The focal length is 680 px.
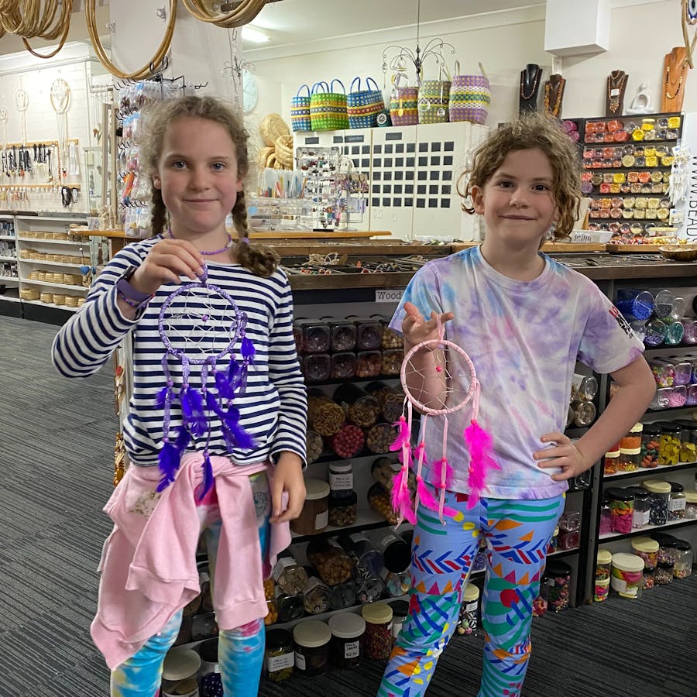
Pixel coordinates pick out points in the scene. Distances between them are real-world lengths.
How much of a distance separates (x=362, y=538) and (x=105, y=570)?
108cm

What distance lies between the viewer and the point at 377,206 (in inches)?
306

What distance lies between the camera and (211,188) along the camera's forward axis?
134 cm

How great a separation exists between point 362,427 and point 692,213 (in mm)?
5475

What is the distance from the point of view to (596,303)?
1599 mm

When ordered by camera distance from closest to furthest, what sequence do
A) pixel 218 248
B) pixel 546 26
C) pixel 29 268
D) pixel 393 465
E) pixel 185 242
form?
pixel 185 242 → pixel 218 248 → pixel 393 465 → pixel 546 26 → pixel 29 268

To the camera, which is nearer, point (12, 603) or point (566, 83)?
point (12, 603)

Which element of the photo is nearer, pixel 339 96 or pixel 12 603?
pixel 12 603

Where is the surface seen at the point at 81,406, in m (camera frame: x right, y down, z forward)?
(-2.08, 0.45, 5.30)

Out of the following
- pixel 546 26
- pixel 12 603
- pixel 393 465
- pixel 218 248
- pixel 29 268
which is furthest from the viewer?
pixel 29 268

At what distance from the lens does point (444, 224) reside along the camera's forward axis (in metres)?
7.17

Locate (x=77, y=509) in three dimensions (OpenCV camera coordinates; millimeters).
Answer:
(-1392, 828, 3484)

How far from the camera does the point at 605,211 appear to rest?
6.75 metres

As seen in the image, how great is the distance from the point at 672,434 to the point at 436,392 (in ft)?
5.87

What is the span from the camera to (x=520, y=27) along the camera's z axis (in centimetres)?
768

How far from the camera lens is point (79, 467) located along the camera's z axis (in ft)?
13.3

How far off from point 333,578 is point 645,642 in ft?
3.83

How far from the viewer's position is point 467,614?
8.06 feet

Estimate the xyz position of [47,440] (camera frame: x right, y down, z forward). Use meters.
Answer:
(-1.99, 0.61, 4.50)

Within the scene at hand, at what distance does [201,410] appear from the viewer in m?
1.34

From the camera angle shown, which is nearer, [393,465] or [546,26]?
[393,465]

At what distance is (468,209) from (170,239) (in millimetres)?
819

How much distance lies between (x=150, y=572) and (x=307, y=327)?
0.95m
